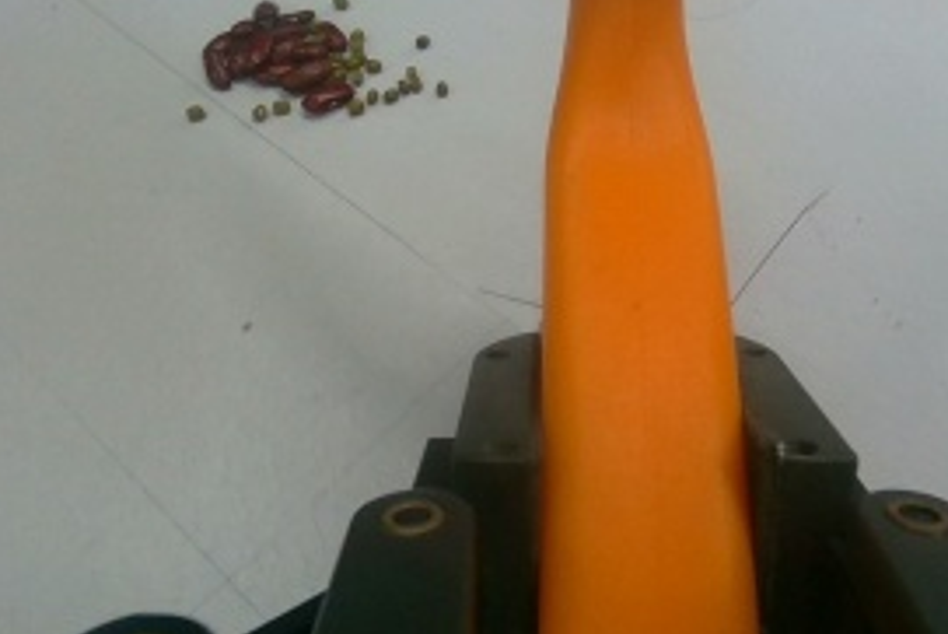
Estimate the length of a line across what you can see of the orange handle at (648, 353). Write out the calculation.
True size ≈ 2.2 cm
Endpoints: (543, 353), (732, 353)
Apparent size = 732 − 543 = 189 px
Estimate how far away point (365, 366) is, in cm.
19.8
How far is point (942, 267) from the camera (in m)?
0.218
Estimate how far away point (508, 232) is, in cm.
22.0
